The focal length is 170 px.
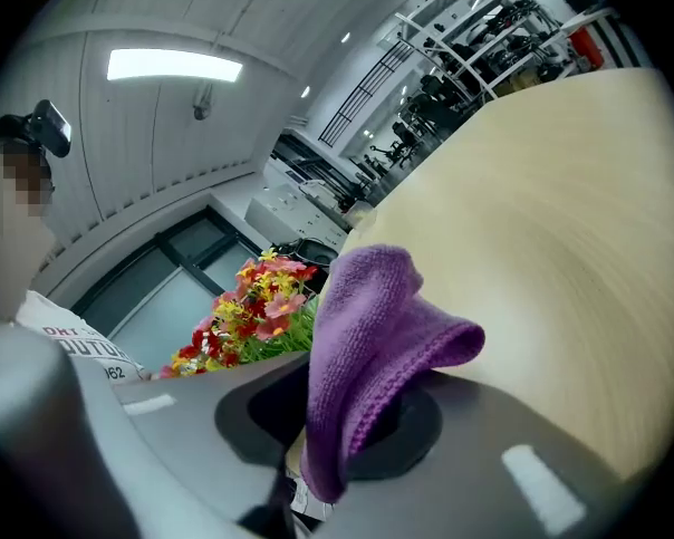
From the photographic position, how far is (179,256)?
167.0cm

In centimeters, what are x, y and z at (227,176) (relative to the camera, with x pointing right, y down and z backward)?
(-188.2, -159.7, -235.5)

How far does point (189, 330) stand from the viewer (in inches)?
57.67

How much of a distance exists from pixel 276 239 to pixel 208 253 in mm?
966

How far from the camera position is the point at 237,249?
2.356 m

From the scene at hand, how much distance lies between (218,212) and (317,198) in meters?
1.888

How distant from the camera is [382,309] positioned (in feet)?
0.223

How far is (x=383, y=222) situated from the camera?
61.1cm

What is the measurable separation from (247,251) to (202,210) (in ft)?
3.454

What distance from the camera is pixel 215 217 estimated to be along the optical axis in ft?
7.596

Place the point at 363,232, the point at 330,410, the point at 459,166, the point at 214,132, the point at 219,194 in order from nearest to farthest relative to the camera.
the point at 330,410 → the point at 459,166 → the point at 363,232 → the point at 214,132 → the point at 219,194

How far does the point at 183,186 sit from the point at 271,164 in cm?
231.1

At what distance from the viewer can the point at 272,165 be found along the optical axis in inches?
138.47

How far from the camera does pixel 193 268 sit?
1729mm

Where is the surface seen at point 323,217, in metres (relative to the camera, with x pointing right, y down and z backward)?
(-0.227, -0.864, -2.688)

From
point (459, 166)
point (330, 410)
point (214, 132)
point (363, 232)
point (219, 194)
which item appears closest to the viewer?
point (330, 410)

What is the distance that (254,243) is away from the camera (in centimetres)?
245.6

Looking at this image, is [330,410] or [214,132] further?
[214,132]

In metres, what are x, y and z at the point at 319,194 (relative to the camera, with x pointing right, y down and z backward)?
(-0.356, -1.568, -3.337)

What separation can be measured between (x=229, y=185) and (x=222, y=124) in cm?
101.0

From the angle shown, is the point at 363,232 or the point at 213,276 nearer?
the point at 363,232

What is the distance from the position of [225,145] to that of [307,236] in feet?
6.631
